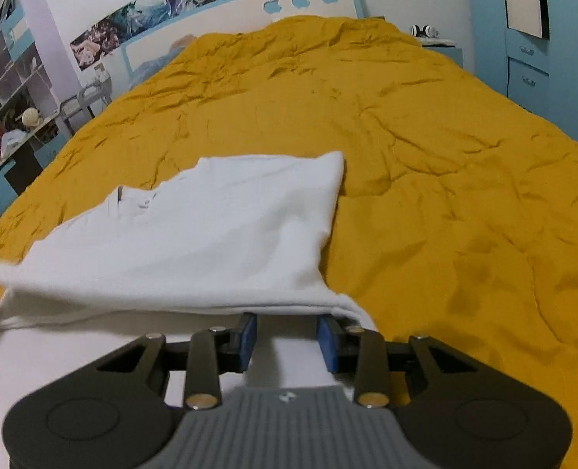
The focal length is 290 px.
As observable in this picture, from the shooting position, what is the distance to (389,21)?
1390 millimetres

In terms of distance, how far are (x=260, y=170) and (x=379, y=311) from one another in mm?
220

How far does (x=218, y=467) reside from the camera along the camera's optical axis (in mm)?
38

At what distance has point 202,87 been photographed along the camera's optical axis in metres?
1.001

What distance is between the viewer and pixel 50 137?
1517 mm

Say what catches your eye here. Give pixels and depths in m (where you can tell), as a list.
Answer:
- bedspread (448, 180): 0.226 m
- cluttered desk (15, 117)

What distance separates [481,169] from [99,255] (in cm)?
36.4

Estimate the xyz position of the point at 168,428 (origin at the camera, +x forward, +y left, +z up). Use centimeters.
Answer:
(4.5, 2.4, -3.9)

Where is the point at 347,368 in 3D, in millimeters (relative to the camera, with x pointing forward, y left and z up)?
(93, -21, -46)

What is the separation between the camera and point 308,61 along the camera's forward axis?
0.841m

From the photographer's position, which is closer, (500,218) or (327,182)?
(500,218)

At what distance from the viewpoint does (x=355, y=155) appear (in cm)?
28.9

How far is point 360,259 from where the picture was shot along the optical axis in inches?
6.97

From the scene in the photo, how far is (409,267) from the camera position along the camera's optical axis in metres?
0.161

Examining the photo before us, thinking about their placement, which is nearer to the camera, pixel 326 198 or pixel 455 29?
pixel 326 198

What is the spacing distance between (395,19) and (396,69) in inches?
52.57

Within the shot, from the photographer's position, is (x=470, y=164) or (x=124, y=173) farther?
(x=124, y=173)

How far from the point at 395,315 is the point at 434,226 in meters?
0.083
